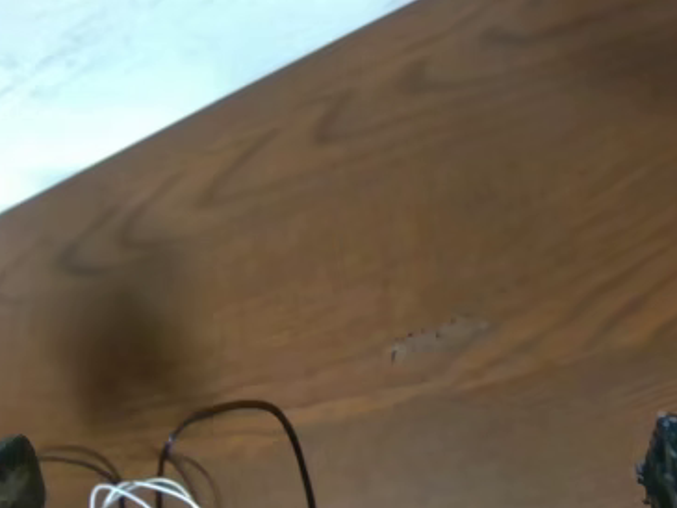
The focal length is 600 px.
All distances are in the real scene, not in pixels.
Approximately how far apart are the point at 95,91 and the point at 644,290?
1.680 ft

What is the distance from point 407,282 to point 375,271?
30 millimetres

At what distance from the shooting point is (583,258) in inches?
17.32

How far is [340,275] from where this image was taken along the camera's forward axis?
0.517m

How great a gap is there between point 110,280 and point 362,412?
0.316m

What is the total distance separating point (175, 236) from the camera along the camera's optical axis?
23.90 inches

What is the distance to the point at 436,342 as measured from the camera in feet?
1.530

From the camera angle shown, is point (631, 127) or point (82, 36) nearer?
point (631, 127)

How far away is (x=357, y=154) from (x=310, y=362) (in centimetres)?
18.9

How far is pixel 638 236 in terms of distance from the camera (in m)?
0.429

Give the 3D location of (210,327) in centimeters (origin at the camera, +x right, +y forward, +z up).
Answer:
(-11.9, 55.7, -6.8)

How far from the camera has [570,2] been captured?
1.647 ft

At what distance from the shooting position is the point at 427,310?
0.477m

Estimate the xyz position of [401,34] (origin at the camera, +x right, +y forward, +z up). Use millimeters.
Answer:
(58, 563, 203)

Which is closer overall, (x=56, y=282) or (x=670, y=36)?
(x=670, y=36)

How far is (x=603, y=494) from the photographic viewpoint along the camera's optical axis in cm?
39.2

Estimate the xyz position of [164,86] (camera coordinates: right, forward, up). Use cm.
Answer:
(-17.3, 59.9, 16.7)

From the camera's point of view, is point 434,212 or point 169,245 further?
point 169,245

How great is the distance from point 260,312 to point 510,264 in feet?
0.725

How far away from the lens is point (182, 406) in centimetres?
54.5

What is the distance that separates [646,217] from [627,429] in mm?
148

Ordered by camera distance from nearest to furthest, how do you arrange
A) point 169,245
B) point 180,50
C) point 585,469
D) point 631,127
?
point 585,469, point 631,127, point 180,50, point 169,245

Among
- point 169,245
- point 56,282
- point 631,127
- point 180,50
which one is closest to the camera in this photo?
point 631,127
